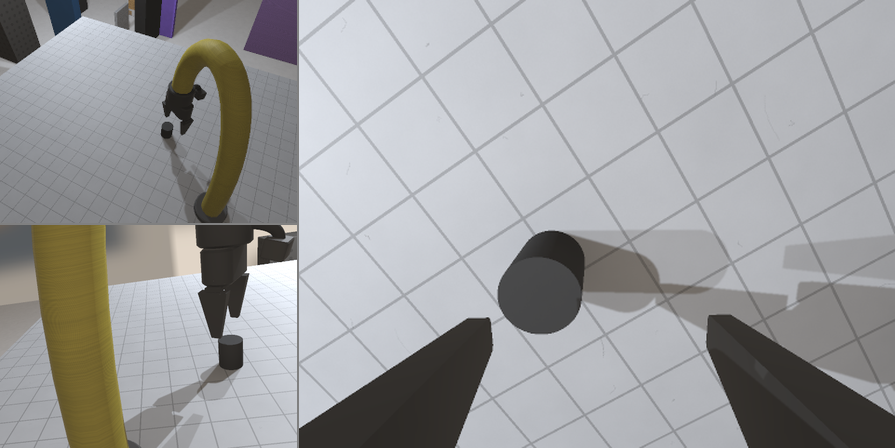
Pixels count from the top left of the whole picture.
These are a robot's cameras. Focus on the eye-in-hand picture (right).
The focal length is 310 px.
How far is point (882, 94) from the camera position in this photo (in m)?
0.168

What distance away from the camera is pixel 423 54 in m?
0.162

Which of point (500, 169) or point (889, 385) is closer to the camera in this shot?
point (500, 169)

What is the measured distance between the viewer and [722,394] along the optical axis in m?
0.213

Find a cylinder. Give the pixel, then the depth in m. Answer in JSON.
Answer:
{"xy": [543, 284], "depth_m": 0.143}

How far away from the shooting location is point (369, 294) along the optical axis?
0.194 m

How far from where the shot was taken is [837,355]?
206 millimetres

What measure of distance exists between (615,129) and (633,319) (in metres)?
0.116

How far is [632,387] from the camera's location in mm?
212

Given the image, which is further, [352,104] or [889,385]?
[889,385]

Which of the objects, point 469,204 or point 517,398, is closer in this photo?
point 469,204

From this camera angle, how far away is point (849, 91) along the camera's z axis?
167mm

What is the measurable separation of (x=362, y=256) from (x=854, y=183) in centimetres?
29.3

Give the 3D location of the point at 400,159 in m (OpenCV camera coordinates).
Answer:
(-0.110, -0.036, 0.175)

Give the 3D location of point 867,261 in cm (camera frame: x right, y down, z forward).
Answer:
(16.5, 2.3, 19.0)

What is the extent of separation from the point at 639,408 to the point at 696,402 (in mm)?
39

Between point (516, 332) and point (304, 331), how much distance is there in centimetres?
13.5

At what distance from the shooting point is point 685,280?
0.193 metres
